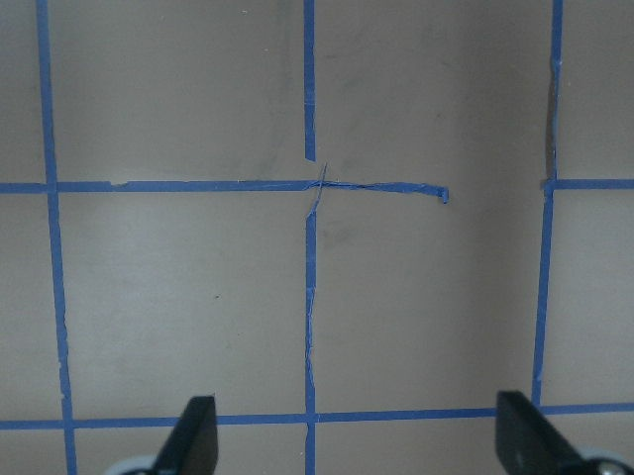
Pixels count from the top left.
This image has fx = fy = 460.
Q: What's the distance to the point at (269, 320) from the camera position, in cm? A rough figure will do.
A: 46 centimetres
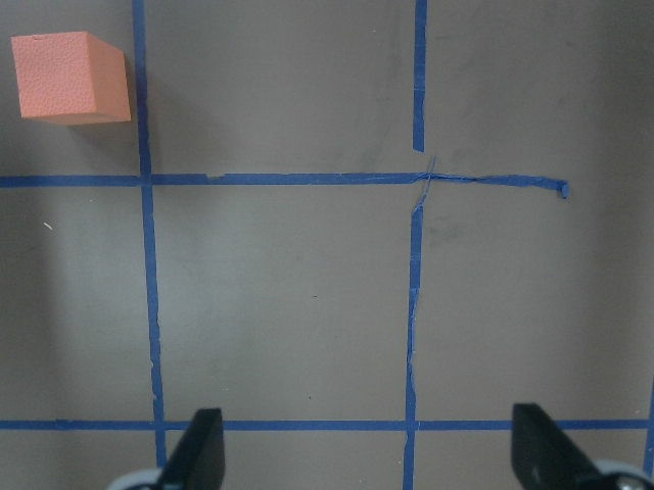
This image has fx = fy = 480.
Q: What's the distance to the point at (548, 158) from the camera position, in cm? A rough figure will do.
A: 42 centimetres
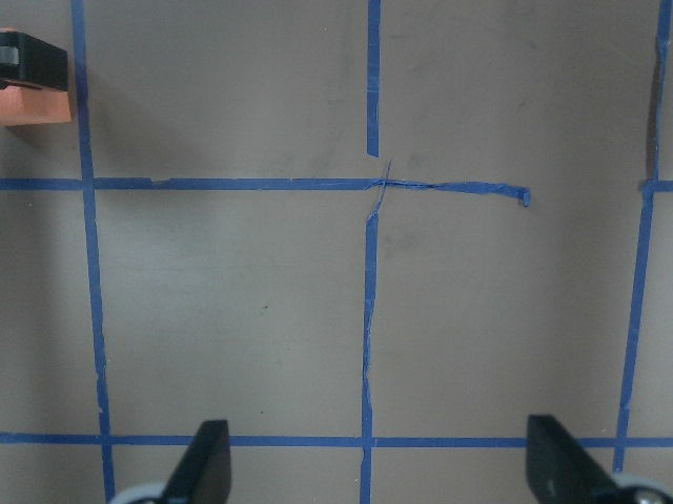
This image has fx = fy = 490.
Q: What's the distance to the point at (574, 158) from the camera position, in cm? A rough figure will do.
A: 42 centimetres
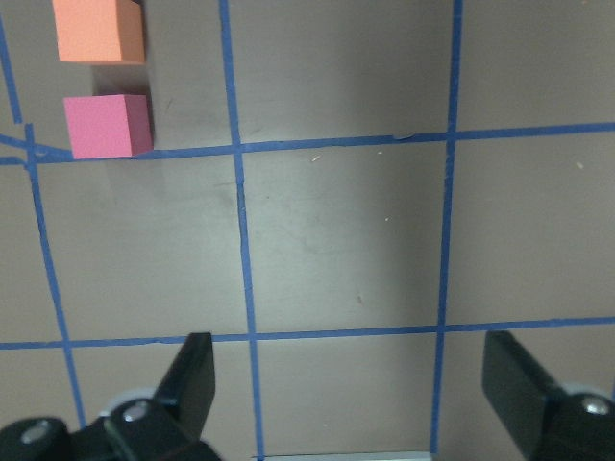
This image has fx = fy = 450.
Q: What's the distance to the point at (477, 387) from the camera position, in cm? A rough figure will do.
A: 57 centimetres
